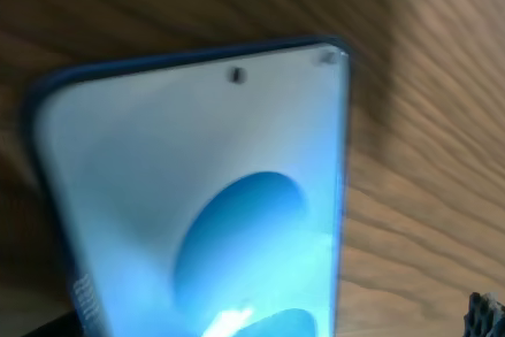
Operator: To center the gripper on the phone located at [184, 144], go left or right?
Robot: Left.
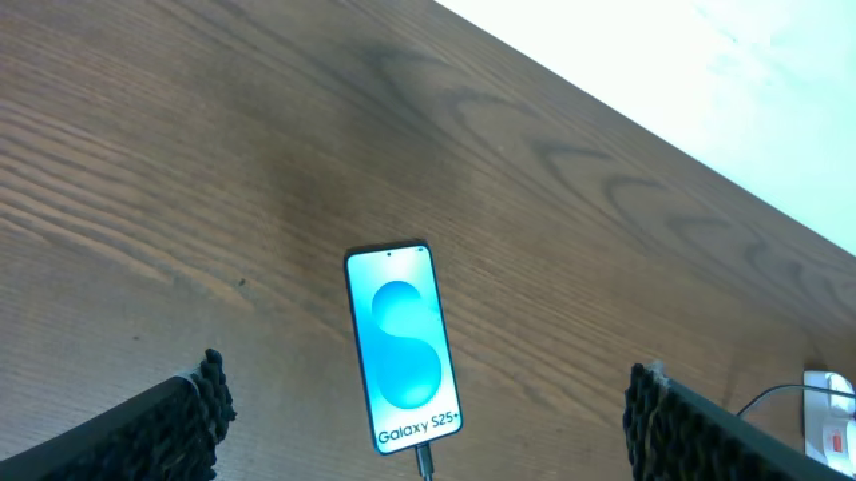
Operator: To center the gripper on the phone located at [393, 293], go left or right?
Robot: Left.
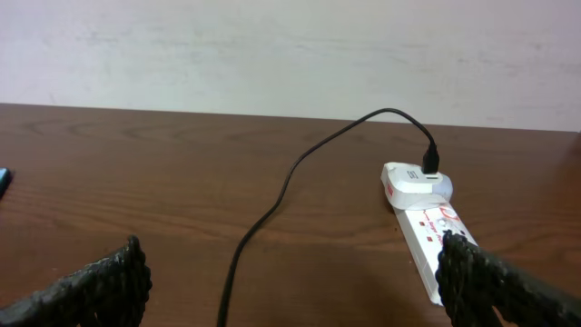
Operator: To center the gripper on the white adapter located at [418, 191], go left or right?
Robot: Right.
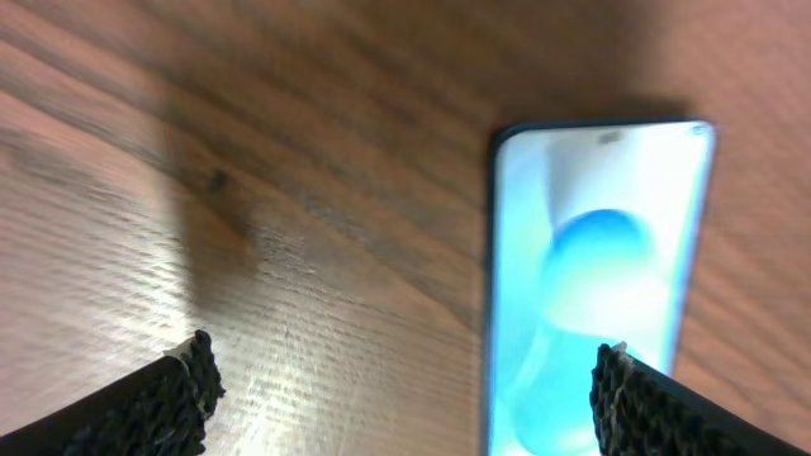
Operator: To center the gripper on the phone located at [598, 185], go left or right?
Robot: Right.
